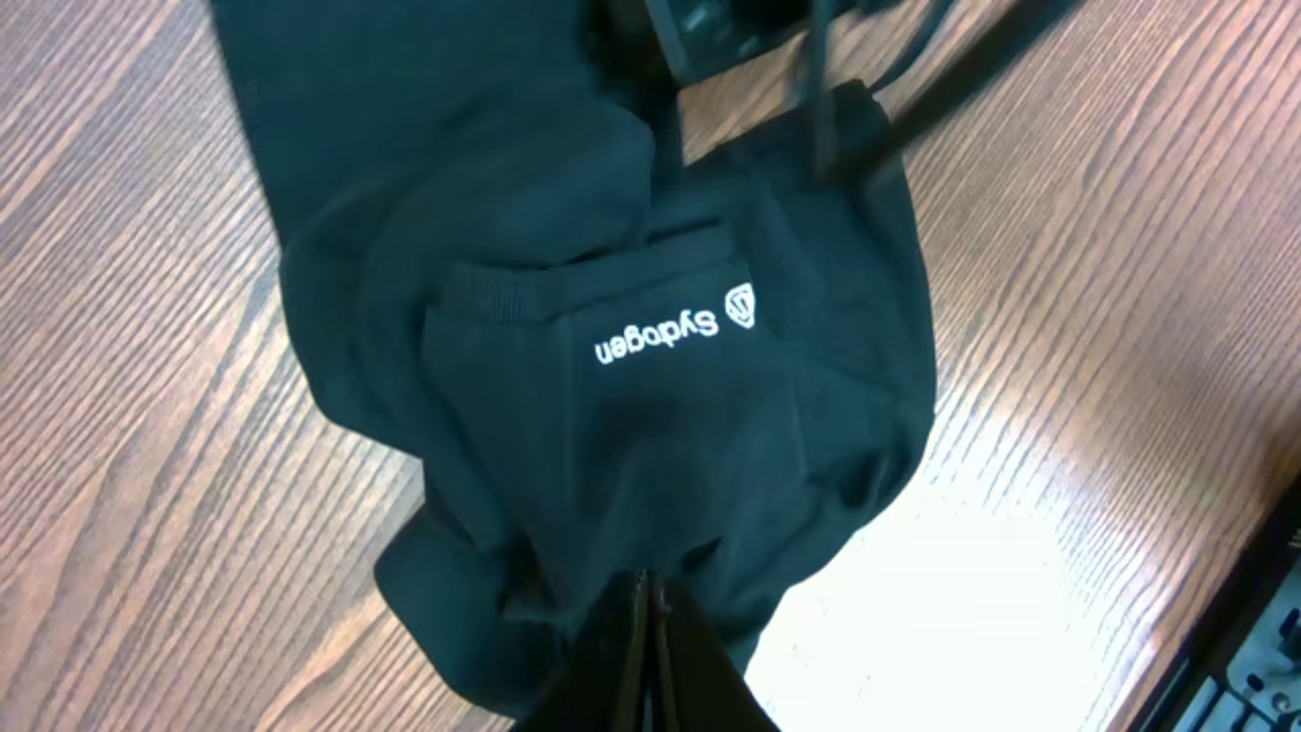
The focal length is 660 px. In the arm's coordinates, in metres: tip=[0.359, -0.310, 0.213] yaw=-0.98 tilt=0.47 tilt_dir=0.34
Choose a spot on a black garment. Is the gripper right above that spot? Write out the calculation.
Black garment: at (688, 454)
Going straight down, the gripper lands at: (596, 455)
Error right in the image: about 0.036 m
Error up in the image: about 0.000 m
Image right, in the arm's axes = (cos(yaw), sin(yaw)) = (cos(-0.98), sin(-0.98)) = (0.557, -0.830)
Image up, in the arm's axes = (-sin(yaw), cos(yaw)) = (0.830, 0.557)
Move = error right * image right + error up * image up = 0.036 * (0.557, -0.830) + 0.000 * (0.830, 0.557) = (0.020, -0.030) m
Target = tip + move = (0.359, -0.310) + (0.020, -0.030) = (0.379, -0.340) m
Distance to move = sqrt(0.020^2 + (-0.030)^2) = 0.036 m
Lined up (within 0.02 m)? 0.036 >= 0.02, so no
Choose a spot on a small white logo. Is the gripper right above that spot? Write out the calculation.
Small white logo: at (738, 316)
Going straight down, the gripper lands at: (596, 455)
Error right in the image: about 0.059 m
Error up in the image: about 0.056 m
Image right, in the arm's axes = (cos(yaw), sin(yaw)) = (cos(-0.98), sin(-0.98)) = (0.557, -0.830)
Image up, in the arm's axes = (-sin(yaw), cos(yaw)) = (0.830, 0.557)
Move = error right * image right + error up * image up = 0.059 * (0.557, -0.830) + 0.056 * (0.830, 0.557) = (0.079, -0.018) m
Target = tip + move = (0.359, -0.310) + (0.079, -0.018) = (0.438, -0.328) m
Distance to move = sqrt(0.079^2 + (-0.018)^2) = 0.081 m
Lined up (within 0.02 m)? 0.081 >= 0.02, so no
